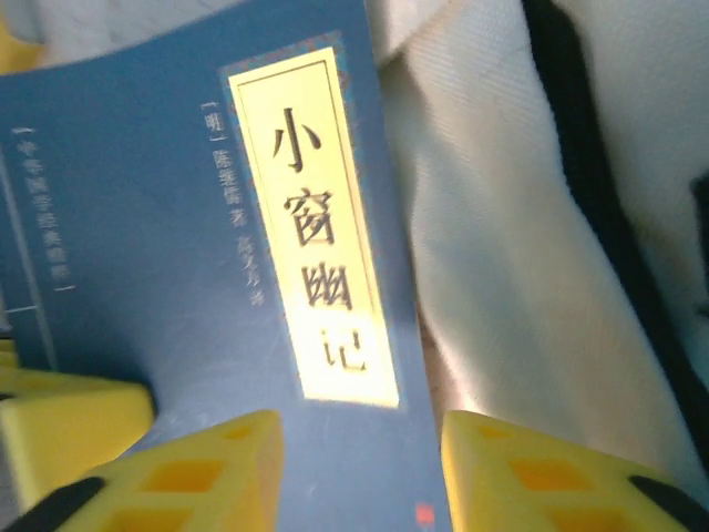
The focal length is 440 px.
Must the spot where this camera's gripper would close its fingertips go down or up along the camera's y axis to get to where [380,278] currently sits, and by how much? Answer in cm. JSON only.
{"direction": "up", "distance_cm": 3.3}

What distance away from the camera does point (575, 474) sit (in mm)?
66

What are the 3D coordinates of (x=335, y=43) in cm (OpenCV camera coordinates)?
(-0.5, -5.0, 9.4)

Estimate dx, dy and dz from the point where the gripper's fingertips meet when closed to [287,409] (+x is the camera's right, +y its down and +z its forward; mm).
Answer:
(-22, 8, 40)

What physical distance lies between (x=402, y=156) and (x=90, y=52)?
0.166m

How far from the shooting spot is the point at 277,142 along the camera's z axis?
0.354ft

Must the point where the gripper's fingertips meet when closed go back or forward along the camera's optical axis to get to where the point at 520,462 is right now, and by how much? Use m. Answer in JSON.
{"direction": "back", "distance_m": 0.024}

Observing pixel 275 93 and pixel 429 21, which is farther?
pixel 275 93

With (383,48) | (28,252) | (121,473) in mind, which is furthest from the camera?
(28,252)

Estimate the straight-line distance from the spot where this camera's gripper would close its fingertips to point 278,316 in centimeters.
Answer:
4.5

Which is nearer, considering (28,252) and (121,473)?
(121,473)

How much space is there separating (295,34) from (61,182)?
0.087m

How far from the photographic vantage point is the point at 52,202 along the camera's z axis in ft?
0.435

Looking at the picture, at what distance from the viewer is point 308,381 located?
0.419ft

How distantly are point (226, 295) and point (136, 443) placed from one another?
6.1cm

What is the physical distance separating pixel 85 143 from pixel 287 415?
0.101 m

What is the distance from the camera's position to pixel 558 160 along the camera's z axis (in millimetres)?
66

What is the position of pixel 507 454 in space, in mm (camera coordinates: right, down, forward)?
(25, 30, 70)

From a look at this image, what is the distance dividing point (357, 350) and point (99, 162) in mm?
94

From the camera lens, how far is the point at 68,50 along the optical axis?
0.634ft

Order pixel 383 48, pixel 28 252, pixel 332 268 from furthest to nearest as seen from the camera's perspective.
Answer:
pixel 28 252
pixel 332 268
pixel 383 48

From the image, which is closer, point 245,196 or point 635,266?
point 635,266

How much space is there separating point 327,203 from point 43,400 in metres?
0.091

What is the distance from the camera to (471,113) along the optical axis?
0.078 meters

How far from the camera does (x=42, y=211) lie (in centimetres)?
13.3

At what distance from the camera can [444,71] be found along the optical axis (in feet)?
0.262

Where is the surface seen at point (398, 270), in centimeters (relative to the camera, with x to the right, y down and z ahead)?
(1.0, 0.0, 10.6)
